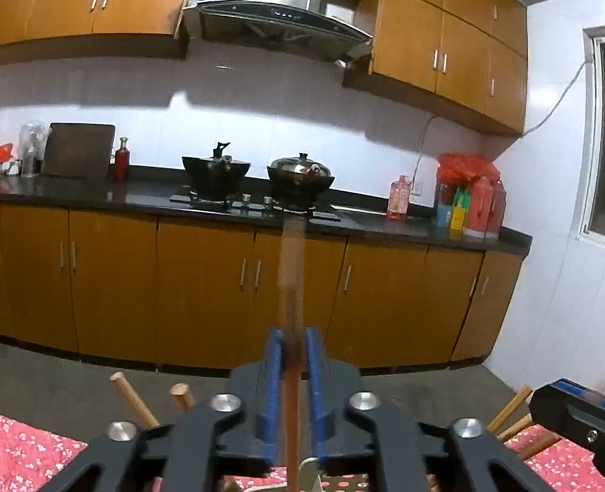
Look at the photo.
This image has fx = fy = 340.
Judging from the image, how far is pixel [74, 17] from the blurred wooden chopstick located at [291, 323]? I need it in meters. 1.75 metres.
Depth estimate for the blurred wooden chopstick located at [291, 323], please. I need it in meters. 0.11 metres.
Say the depth of pixel [97, 101]. I need it in meters. 1.46 metres.
Is the gap between the camera and pixel [303, 42] smaller than 2 metres? Yep.
Pixel [410, 101] farther than pixel [74, 17] by? I need it in meters. 0.78 metres.
Is pixel [550, 300] less than 0.7 metres away from where the picture was taken? Nope.
Where along the depth axis is pixel [384, 7], counting from the camera? I need it in meters. 1.34 metres.
